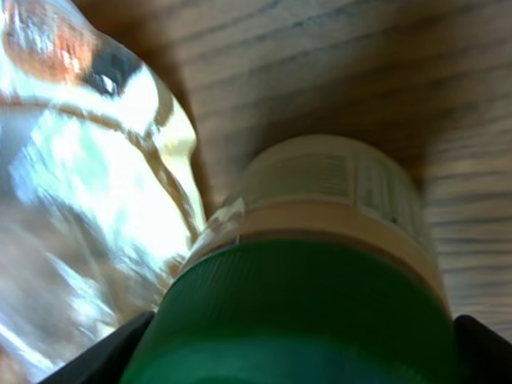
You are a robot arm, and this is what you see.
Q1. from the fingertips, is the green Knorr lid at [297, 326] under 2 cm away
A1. No.

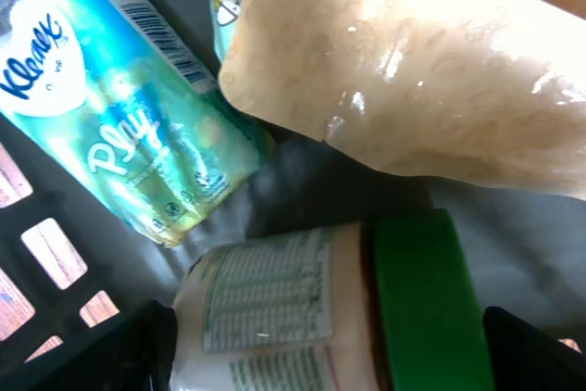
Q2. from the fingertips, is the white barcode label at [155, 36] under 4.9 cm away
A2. No.

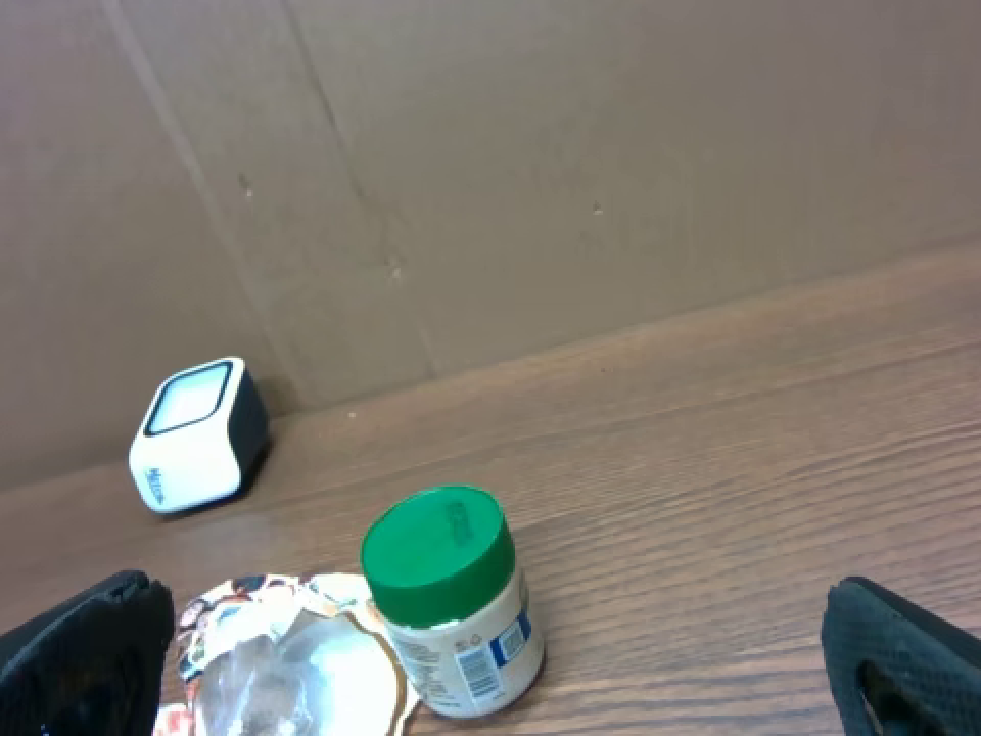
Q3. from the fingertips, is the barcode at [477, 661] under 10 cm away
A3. No.

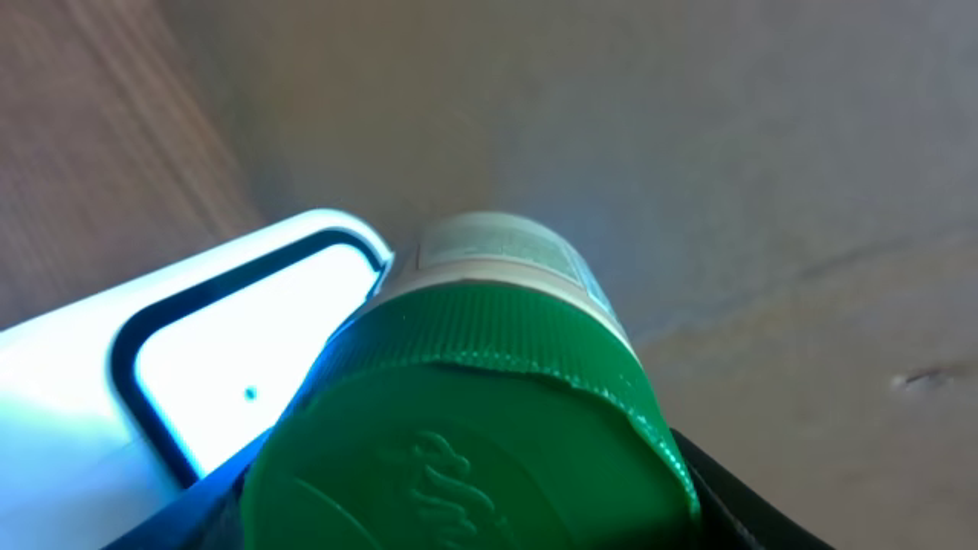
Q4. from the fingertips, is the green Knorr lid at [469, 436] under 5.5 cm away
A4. Yes.

